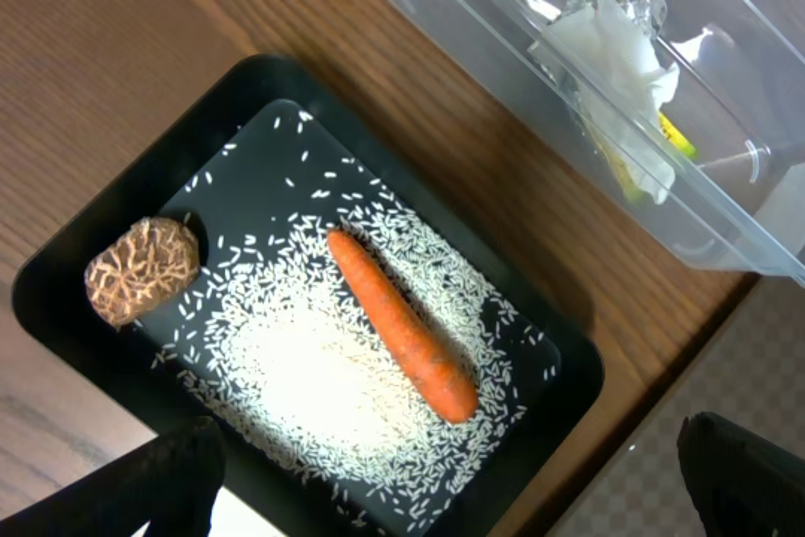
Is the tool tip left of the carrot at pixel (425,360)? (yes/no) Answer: No.
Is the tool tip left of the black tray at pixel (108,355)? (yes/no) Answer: No.
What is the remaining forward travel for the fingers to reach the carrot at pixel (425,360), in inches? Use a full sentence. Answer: The gripper's remaining advance to be level with the carrot at pixel (425,360) is 6.1 in.
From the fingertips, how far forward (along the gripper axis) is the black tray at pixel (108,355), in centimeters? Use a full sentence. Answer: Depth-wise, along the approach, the black tray at pixel (108,355) lies in front of the fingers by 14.6 cm.
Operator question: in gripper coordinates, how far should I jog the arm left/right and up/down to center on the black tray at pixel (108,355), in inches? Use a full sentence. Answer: The alignment correction needed for the black tray at pixel (108,355) in the gripper's frame is 7.5 in left and 3.4 in down.
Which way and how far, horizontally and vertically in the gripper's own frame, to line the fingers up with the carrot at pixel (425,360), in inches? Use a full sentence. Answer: To line the gripper up with the carrot at pixel (425,360) in its own frame, it should move 0.6 in left and 3.8 in down.
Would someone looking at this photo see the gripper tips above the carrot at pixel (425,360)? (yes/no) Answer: No.
